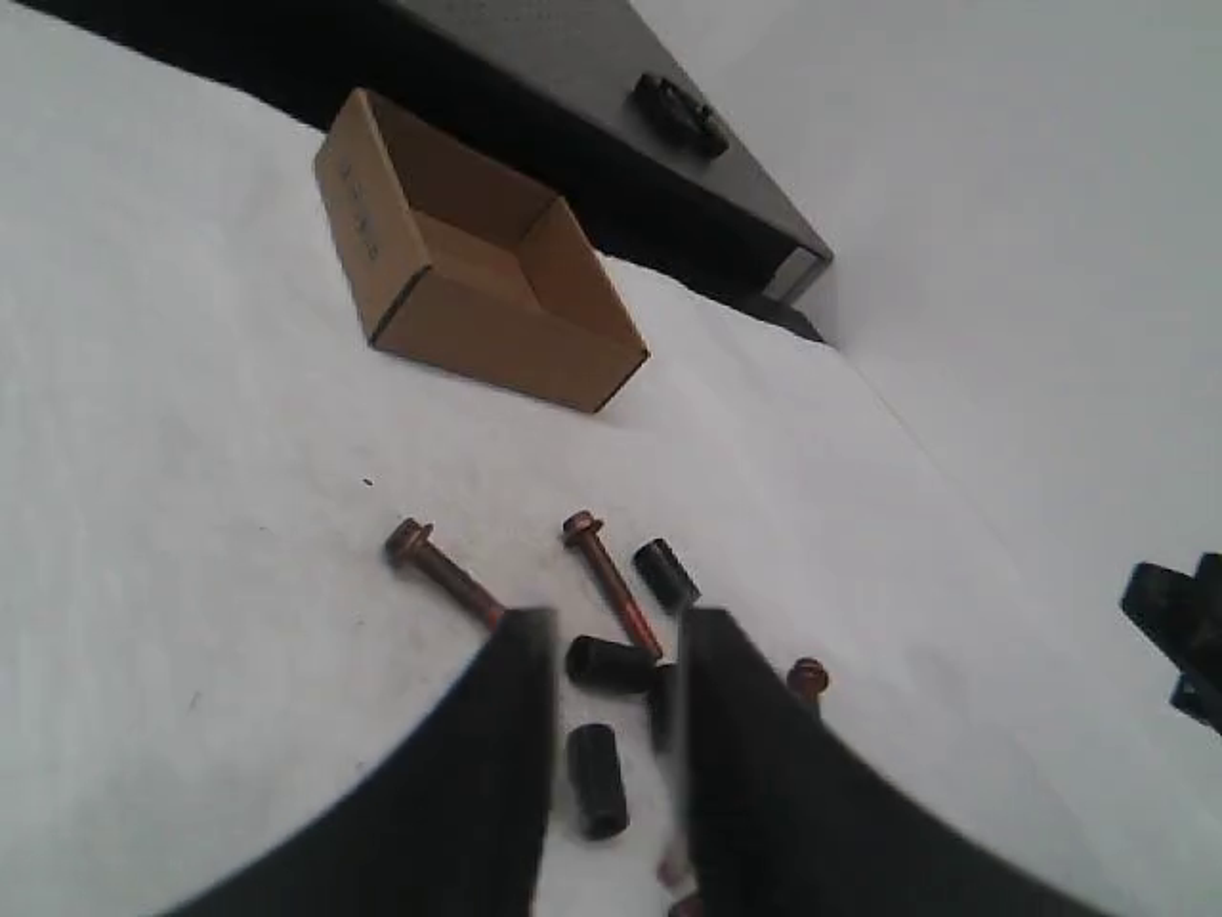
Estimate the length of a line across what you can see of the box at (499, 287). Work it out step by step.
Real span ≈ 20.2 cm
Endpoints: (320, 190), (640, 364)
Apparent span = √((640 − 320)² + (364 − 190)²) = 364 px
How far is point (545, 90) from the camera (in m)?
0.745
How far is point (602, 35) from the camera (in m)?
1.072
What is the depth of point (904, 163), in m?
1.011
